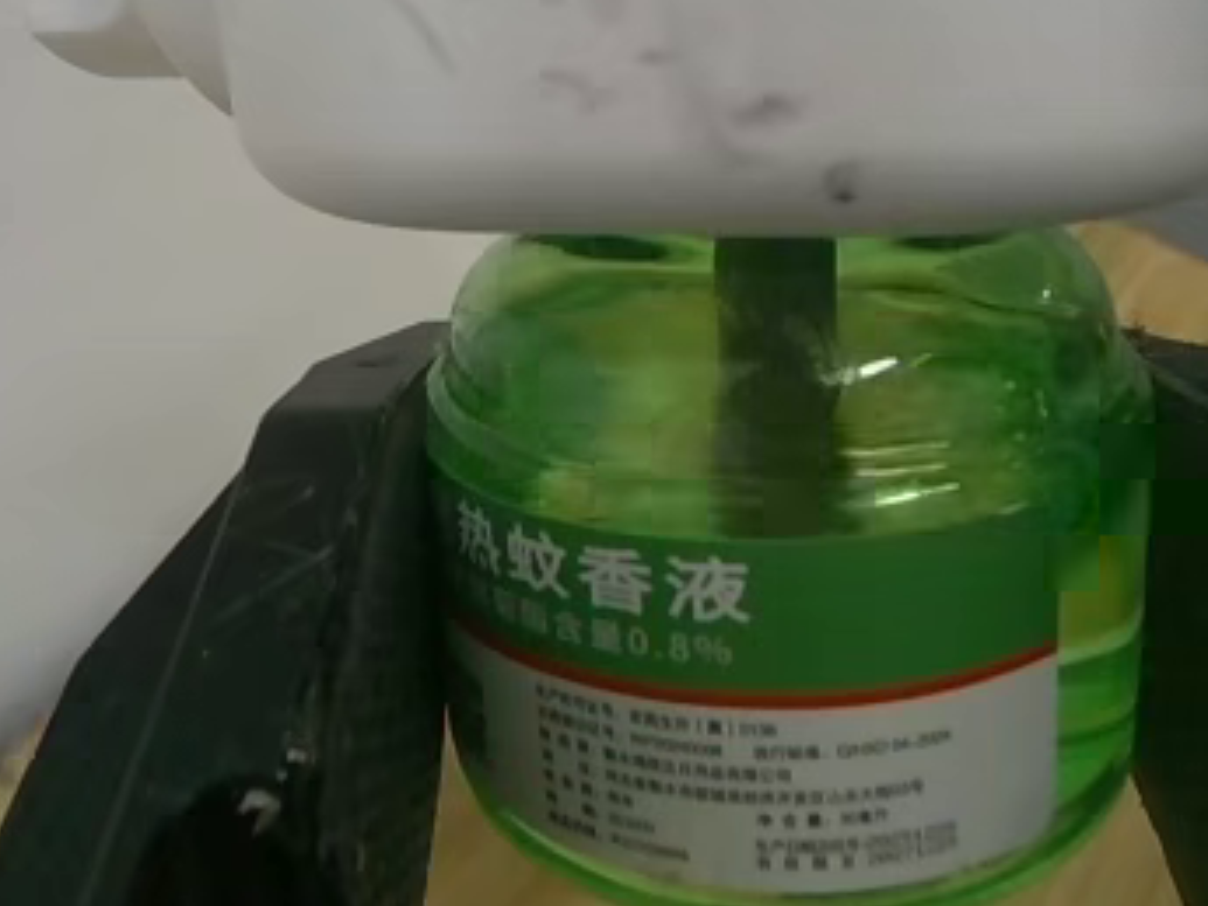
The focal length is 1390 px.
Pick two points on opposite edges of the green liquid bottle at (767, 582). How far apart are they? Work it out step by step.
Actual span ≈ 3.7 cm
Edge pixels: (444, 587), (1141, 577)
Span in the image = √((1141 − 444)² + (587 − 577)²) = 697 px
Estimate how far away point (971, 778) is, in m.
0.069
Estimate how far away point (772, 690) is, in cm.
6.6
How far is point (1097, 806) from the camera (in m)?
0.075
